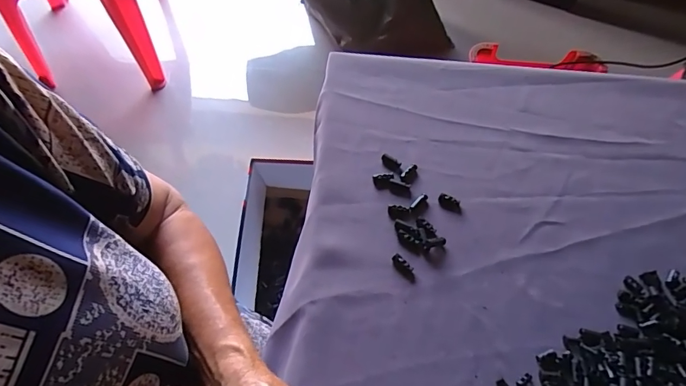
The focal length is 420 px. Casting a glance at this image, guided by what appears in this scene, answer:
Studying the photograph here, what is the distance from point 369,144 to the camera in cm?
51.3

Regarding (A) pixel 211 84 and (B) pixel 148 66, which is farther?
(A) pixel 211 84

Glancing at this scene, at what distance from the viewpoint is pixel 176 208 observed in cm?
37.3

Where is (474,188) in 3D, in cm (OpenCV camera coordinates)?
(15.5, -0.6, 49.2)

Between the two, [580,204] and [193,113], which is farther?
[193,113]

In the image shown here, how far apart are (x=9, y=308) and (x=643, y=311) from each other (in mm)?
515

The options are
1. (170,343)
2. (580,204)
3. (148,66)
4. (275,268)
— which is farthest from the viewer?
(148,66)

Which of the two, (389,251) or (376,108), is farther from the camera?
(376,108)

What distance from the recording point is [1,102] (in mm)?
208

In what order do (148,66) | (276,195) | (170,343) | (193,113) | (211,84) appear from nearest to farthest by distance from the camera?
(170,343) → (276,195) → (148,66) → (193,113) → (211,84)

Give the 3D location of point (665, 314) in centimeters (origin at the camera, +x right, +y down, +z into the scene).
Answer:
(32.5, 12.2, 41.9)

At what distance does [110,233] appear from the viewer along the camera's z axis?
0.265 metres

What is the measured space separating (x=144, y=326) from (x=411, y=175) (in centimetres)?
32.5

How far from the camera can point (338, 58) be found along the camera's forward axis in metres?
0.575

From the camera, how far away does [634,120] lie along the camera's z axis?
54.4 centimetres

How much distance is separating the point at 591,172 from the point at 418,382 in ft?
1.092

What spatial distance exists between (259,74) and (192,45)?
100.6 centimetres

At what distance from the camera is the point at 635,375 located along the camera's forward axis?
38.7 centimetres

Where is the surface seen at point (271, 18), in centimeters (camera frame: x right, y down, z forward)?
(-32.0, -79.1, 188.1)

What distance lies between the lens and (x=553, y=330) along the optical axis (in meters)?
0.415

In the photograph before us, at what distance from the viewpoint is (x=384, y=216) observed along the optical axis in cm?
46.7

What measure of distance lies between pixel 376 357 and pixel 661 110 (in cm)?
50.5

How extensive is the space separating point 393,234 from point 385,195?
49 mm
